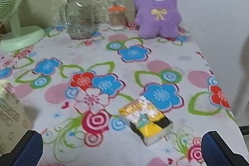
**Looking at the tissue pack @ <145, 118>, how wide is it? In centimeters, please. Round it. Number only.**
5

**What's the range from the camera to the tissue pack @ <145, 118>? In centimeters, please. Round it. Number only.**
28

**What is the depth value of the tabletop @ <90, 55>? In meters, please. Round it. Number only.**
0.50

